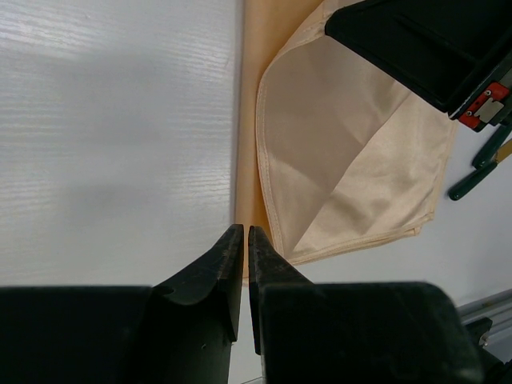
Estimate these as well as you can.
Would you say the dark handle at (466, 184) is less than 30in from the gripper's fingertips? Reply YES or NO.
YES

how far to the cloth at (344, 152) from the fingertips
15.5cm

